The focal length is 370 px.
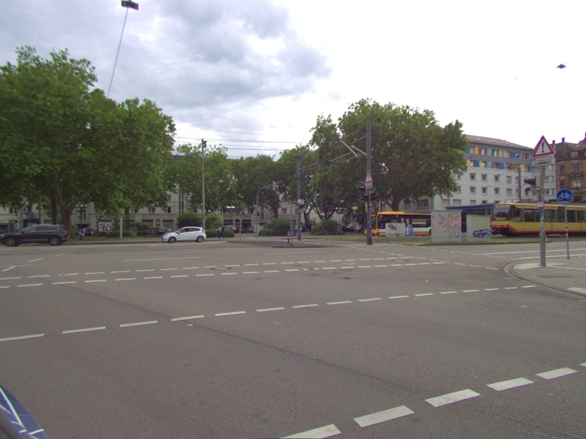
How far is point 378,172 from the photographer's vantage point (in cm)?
5211

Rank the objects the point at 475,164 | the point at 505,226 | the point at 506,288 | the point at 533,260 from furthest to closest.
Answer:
1. the point at 475,164
2. the point at 505,226
3. the point at 533,260
4. the point at 506,288

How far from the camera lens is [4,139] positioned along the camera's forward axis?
34090 mm

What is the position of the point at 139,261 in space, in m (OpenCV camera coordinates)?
(-6.50, 1.71, 15.54)

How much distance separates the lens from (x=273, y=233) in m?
47.8

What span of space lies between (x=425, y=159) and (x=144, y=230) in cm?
4684

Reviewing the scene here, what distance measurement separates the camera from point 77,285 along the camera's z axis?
9238 mm

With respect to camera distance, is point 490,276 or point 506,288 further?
point 490,276

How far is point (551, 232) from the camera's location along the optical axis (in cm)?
3707

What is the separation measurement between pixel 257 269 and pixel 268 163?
6686 centimetres

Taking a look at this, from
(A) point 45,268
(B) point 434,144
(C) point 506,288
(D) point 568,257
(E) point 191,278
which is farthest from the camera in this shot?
(B) point 434,144

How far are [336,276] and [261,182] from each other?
6481 cm

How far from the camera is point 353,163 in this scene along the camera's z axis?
2170 inches

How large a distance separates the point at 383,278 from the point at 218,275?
485cm

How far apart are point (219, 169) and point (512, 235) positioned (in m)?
49.5

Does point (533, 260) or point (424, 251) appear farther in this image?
point (424, 251)

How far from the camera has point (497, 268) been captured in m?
12.9

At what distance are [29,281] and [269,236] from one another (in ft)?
123

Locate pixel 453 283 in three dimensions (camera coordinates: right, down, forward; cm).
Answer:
(436, 167, 984)

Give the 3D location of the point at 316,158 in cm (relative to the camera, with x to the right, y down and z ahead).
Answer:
(472, -1159, 7171)

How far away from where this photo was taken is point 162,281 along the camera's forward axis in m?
9.95

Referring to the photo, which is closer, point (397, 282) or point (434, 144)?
point (397, 282)

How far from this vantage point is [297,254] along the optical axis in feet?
59.7
